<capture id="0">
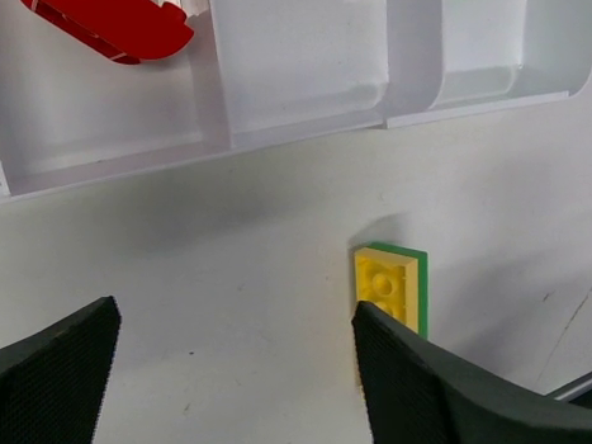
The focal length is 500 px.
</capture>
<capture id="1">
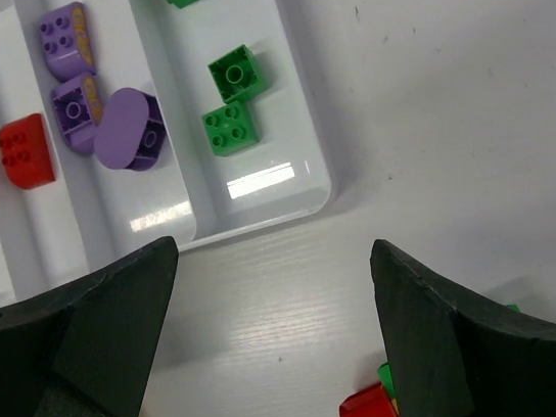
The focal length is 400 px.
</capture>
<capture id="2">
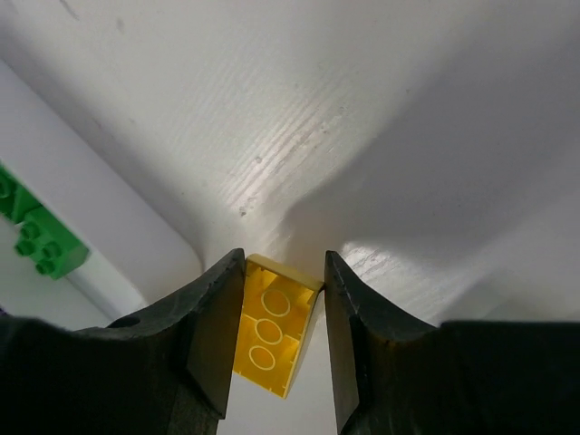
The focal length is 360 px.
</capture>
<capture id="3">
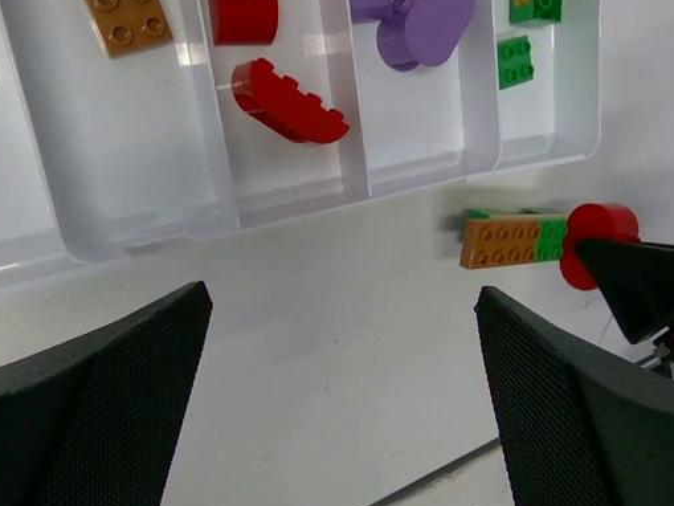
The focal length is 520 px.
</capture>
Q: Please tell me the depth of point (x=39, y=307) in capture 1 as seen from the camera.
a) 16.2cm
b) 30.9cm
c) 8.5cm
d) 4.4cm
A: c
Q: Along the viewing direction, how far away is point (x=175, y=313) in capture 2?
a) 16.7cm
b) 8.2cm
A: b
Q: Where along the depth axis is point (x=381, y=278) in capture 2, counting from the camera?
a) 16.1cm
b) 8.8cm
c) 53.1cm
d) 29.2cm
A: a
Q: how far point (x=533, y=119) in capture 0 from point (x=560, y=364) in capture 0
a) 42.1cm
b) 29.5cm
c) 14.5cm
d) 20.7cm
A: d
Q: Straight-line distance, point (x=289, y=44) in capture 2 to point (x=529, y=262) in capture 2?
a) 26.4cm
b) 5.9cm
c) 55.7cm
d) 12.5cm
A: d
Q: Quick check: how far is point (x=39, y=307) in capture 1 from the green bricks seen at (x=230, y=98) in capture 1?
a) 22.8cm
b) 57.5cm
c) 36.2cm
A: a
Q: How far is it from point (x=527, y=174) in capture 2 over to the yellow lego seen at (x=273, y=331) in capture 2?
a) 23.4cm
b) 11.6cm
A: b
